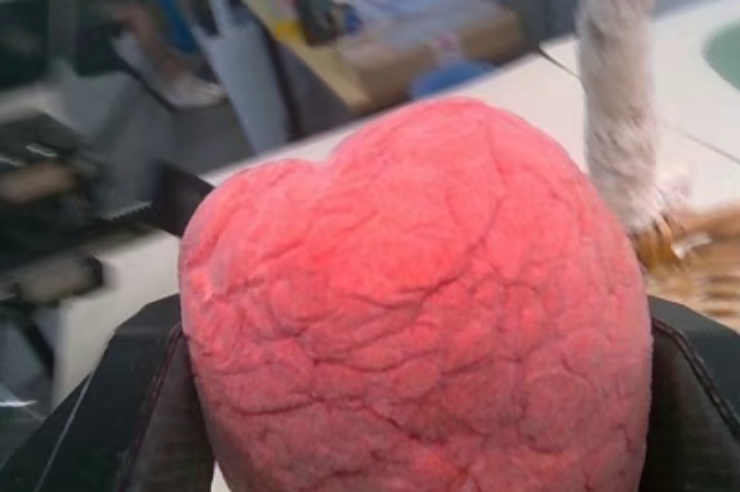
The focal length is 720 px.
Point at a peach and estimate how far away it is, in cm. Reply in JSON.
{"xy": [416, 383], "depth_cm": 6.5}
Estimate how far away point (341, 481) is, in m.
0.068
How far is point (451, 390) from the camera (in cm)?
6.6
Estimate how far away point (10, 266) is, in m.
0.237
